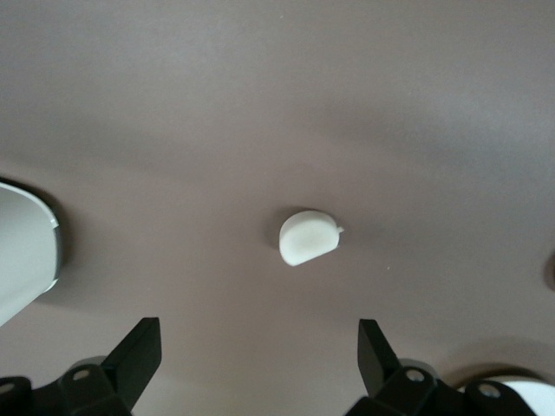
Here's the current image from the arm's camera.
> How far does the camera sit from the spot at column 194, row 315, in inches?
Roughly 16.5 in
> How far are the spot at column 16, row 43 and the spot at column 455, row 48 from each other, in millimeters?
Roughly 407 mm
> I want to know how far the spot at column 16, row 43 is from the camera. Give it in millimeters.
Roughly 315 mm
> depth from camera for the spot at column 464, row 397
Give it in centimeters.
Roughly 10.0 cm
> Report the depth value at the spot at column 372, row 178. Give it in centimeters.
Roughly 34.8 cm
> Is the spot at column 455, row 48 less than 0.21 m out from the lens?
No
